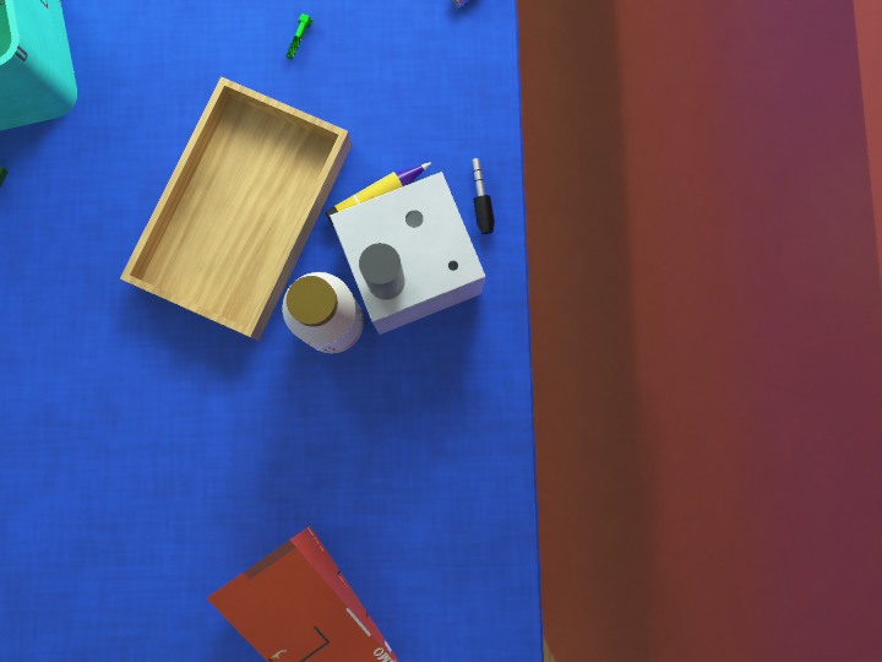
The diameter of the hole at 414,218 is 1.2 cm.
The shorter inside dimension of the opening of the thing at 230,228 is 9.1 cm.
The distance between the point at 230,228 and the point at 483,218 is 18.6 cm.
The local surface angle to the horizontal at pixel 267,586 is 30°.
